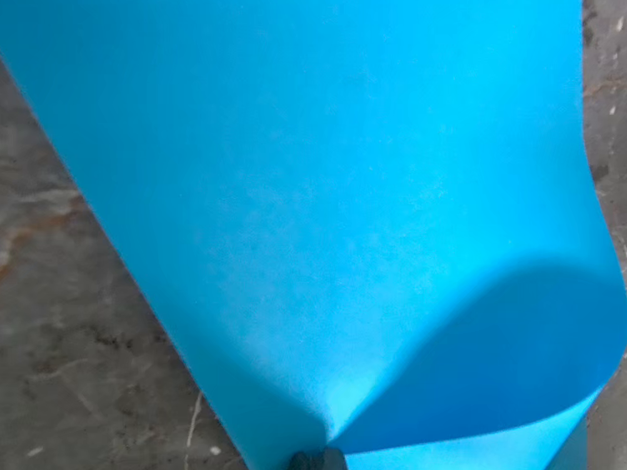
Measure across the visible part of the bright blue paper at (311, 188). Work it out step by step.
True size ≈ 9.8 cm
Edges: (142, 290), (580, 28)
Apparent size = √((580 − 142)² + (290 − 28)²) = 510 px
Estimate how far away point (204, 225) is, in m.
0.070
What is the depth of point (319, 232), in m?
0.079
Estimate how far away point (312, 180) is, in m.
0.075
